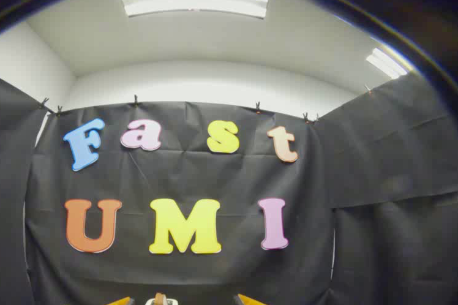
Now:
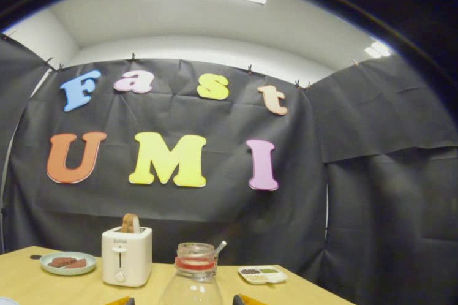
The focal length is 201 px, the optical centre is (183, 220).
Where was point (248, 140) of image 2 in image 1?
[260, 199]
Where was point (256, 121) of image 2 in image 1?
[267, 174]
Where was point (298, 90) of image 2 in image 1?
[307, 125]
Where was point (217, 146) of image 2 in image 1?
[230, 209]
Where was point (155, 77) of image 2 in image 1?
[163, 128]
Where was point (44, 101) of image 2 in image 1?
[49, 155]
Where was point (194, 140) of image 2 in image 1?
[208, 205]
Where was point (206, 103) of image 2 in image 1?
[217, 158]
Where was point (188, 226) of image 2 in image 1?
[207, 288]
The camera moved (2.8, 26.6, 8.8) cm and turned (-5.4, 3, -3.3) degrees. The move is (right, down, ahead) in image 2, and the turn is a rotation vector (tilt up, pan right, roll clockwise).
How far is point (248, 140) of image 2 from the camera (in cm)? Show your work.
Same point in image 1: (260, 199)
Lens distortion: too large to triangulate
Estimated depth: about 91.4 cm
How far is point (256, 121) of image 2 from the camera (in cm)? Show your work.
Same point in image 1: (267, 174)
Lens distortion: too large to triangulate
Estimated depth: about 93.2 cm
